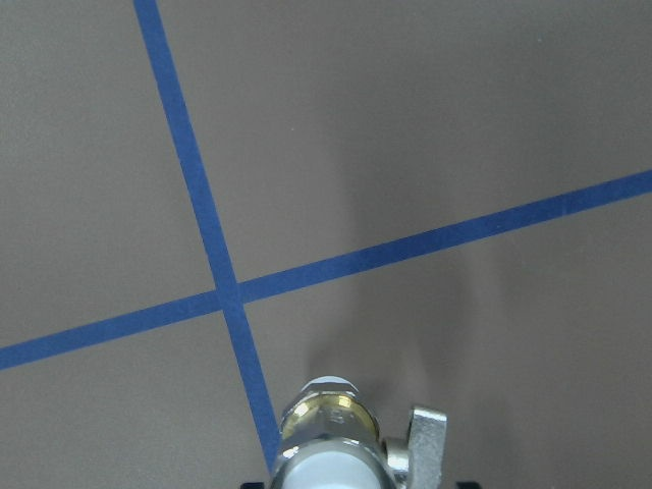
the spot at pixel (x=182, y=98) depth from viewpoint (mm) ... 217
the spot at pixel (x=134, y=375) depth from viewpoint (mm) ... 225
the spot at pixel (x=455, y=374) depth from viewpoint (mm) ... 225
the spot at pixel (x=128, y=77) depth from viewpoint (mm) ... 216
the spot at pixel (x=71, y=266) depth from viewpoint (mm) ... 221
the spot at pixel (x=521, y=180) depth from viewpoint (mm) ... 219
